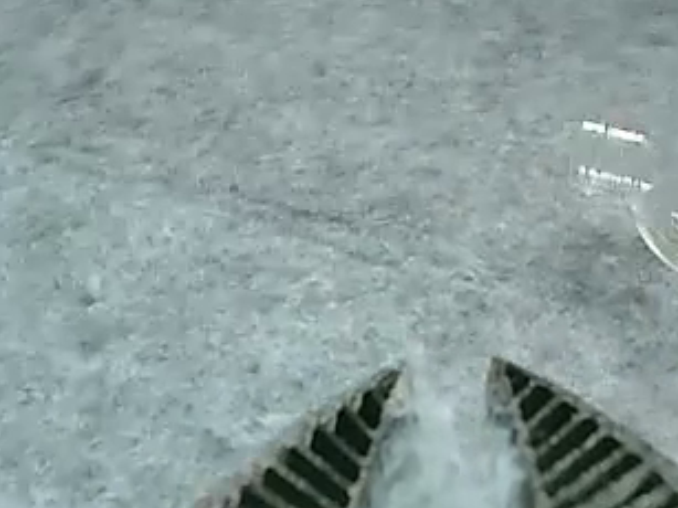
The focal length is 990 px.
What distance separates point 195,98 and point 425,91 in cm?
6.3

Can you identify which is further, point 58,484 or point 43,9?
point 43,9

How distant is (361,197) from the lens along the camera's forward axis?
0.250 m

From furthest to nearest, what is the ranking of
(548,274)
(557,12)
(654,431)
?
(557,12), (548,274), (654,431)

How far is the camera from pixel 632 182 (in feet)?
0.784

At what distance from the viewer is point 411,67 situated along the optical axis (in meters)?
0.274

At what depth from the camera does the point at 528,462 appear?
0.111m

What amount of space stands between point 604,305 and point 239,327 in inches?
3.27

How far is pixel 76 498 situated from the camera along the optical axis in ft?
0.705

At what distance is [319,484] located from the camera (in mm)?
112

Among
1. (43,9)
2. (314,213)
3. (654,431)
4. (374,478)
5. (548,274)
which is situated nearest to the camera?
(374,478)

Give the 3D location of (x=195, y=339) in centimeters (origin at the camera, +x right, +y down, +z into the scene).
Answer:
(-3.2, 1.9, 23.3)

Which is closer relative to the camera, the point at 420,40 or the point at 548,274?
the point at 548,274

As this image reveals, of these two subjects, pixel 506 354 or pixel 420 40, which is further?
pixel 420 40

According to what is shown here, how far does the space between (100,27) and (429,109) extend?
105 millimetres

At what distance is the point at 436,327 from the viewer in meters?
0.224

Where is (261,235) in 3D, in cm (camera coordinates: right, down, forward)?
(-1.9, -0.5, 24.8)

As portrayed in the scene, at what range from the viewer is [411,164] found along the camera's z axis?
25.4 centimetres

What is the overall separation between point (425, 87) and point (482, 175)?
0.117 feet

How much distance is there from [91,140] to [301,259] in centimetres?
7.3

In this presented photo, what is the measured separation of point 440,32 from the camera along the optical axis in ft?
0.922

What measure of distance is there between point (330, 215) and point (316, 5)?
8.0 cm

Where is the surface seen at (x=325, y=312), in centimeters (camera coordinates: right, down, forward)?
(-0.3, 1.3, 23.1)
